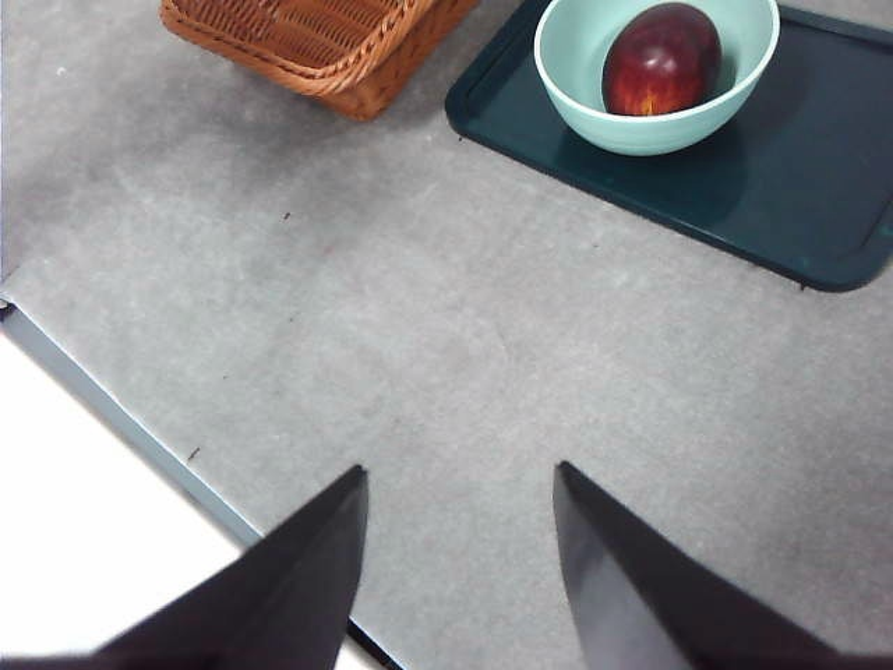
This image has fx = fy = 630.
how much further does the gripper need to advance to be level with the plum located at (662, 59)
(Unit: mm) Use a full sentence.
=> The approach-axis offset between the TCP and the plum located at (662, 59) is 239 mm.
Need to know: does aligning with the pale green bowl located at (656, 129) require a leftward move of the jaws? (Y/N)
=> N
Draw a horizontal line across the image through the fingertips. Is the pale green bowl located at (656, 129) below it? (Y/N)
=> N.
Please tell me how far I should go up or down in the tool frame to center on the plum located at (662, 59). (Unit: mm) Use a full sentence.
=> The gripper's vertical error to the plum located at (662, 59), expressed in its own frame, is 85 mm up.
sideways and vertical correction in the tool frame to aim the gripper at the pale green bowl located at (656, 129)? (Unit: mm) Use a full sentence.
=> To center the pale green bowl located at (656, 129) on the tool axis, the gripper moves 95 mm to the right and 54 mm up.
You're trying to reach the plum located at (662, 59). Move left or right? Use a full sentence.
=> In this image, the plum located at (662, 59) sits on the gripper's right.
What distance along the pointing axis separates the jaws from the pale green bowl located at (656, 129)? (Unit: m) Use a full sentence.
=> Counting only the direction the gripper points, the pale green bowl located at (656, 129) is ahead of the jaw tips by 0.214 m.
